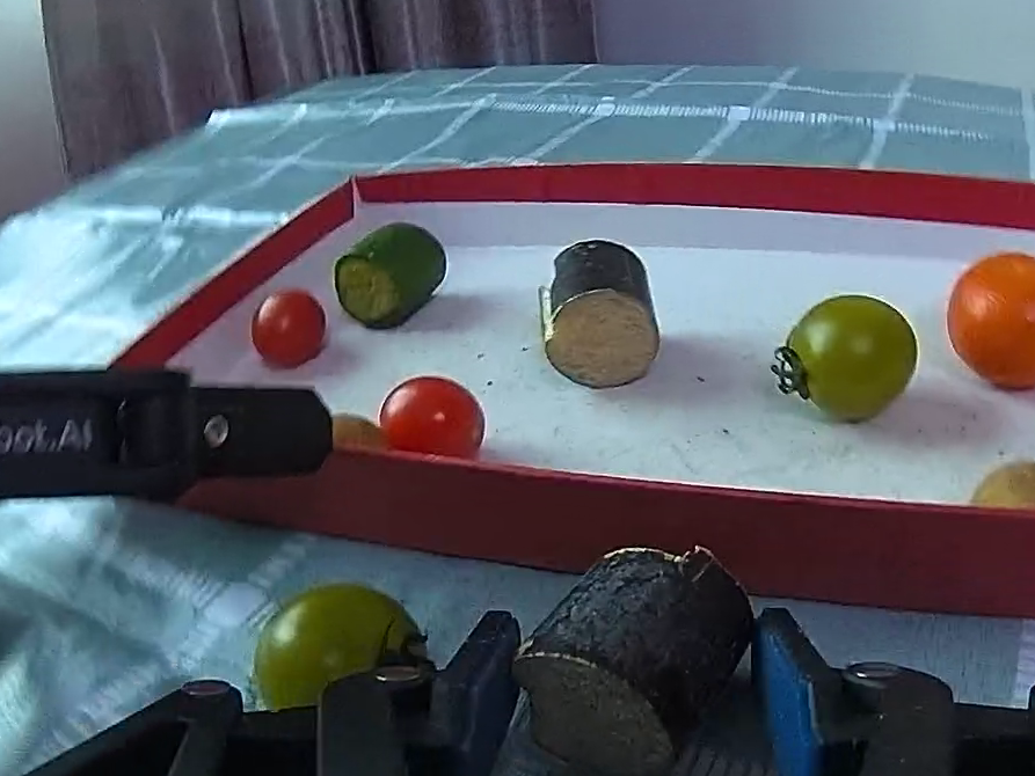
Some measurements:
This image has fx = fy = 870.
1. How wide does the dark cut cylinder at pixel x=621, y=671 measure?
around 2.7 centimetres
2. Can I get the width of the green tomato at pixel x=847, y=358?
around 3.5 centimetres
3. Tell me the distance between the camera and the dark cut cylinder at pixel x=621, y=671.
around 11.8 centimetres
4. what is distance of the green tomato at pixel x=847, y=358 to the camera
around 22.4 centimetres
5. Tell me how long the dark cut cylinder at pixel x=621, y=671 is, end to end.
around 4.0 centimetres
